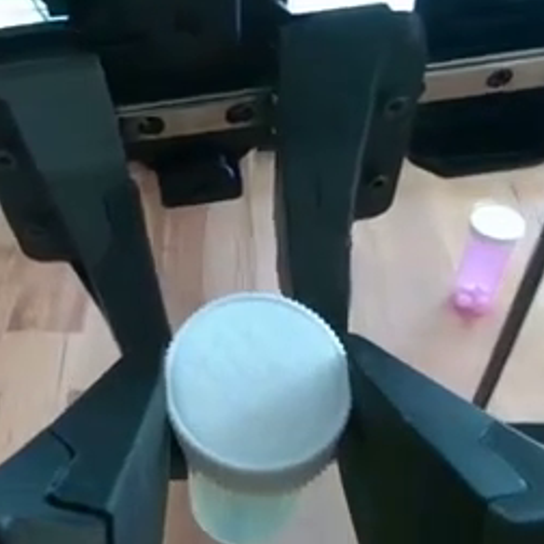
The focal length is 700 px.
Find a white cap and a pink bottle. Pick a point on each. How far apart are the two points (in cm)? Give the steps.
White cap: at (257, 393), depth ≈ 9.4 cm
Pink bottle: at (493, 223), depth ≈ 36.6 cm
Difference across the image ≈ 15.3 cm
Depth difference = 36.6 - 9.4 = 27.2 cm
Distance = √(difference across the image² + depth difference²) = √(15.3² + 27.2²) = 31.2 cm
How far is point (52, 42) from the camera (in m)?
0.145
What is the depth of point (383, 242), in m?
0.446
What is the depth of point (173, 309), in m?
0.410
